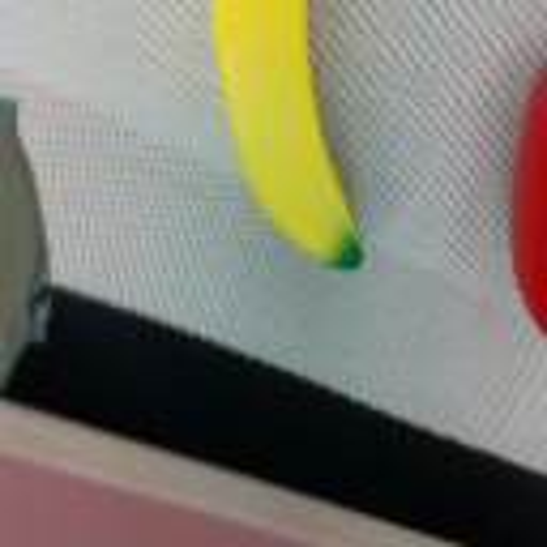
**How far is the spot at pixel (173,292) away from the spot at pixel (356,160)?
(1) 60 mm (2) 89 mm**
1

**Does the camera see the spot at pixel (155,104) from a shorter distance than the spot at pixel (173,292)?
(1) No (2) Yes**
2

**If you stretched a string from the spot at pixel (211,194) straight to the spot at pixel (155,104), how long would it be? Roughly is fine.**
23 mm.

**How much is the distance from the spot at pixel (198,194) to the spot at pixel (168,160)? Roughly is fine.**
10 mm.

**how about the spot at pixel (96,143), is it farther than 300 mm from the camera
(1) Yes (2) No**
2

